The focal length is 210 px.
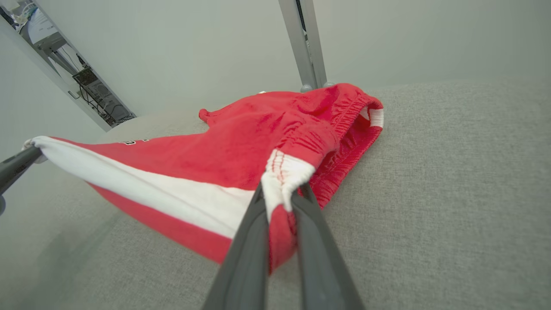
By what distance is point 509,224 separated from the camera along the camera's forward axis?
0.13 meters

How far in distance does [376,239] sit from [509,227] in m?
0.08

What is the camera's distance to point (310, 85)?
63.7cm

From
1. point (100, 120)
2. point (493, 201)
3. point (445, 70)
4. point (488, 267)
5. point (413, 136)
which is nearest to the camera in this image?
point (488, 267)

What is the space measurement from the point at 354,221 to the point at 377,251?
26 millimetres

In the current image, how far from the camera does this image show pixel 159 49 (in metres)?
0.74

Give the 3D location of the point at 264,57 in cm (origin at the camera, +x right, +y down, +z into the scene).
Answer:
(-3.1, -28.3, 62.5)

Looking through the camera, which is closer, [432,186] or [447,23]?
[432,186]

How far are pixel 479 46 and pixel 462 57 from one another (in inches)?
1.35

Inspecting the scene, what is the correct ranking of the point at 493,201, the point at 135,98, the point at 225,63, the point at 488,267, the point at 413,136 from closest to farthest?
the point at 488,267
the point at 493,201
the point at 413,136
the point at 225,63
the point at 135,98

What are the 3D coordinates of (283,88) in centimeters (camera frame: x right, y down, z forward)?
(2.6, -20.9, 67.7)

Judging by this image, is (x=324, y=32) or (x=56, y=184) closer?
(x=56, y=184)

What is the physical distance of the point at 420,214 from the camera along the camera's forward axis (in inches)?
5.91

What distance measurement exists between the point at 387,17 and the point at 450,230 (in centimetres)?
48.4

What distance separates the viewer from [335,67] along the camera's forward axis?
22.54 inches

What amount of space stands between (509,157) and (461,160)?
0.03m

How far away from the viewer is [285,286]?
0.476 ft

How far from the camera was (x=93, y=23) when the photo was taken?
75.7 centimetres

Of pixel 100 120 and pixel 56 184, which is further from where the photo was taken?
pixel 100 120

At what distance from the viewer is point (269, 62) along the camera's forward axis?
2.076ft

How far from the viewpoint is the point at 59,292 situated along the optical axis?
21.0 centimetres

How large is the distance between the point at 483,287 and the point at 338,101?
16.3 cm

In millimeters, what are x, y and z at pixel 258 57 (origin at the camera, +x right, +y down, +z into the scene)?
(-50, -286, 633)
